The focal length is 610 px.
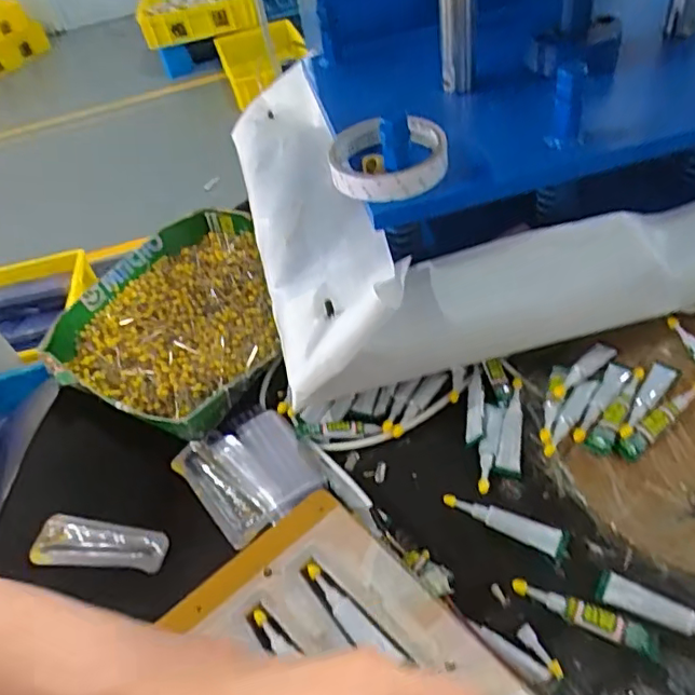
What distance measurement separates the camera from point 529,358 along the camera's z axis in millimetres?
519

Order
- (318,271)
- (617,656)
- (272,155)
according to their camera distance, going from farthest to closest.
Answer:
1. (272,155)
2. (318,271)
3. (617,656)

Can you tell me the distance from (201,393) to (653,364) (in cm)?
37.1

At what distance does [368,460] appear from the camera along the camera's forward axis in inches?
18.70

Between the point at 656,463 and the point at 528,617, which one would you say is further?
the point at 656,463

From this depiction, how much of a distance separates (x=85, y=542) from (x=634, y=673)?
371mm

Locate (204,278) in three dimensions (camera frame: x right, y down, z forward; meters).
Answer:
(-0.145, -0.069, 0.620)

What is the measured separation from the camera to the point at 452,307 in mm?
476

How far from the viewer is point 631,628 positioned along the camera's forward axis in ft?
1.20

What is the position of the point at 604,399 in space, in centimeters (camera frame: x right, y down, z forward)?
(19.9, 4.0, 47.2)

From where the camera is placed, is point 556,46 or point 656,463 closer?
point 656,463

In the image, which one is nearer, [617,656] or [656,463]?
[617,656]

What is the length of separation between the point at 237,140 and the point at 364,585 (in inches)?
21.87

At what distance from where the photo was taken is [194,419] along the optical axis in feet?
1.60

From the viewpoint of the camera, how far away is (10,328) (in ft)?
5.46

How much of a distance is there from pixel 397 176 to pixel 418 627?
0.978ft

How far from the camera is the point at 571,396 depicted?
47.4 cm

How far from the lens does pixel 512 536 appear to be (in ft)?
1.36

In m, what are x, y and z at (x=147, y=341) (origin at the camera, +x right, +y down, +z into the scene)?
(-0.183, -0.005, 0.560)

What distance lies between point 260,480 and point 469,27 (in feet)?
1.37

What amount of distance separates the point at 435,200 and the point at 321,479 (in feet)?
0.73

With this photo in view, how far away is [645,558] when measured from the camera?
40.0cm

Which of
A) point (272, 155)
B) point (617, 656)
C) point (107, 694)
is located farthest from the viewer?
point (272, 155)
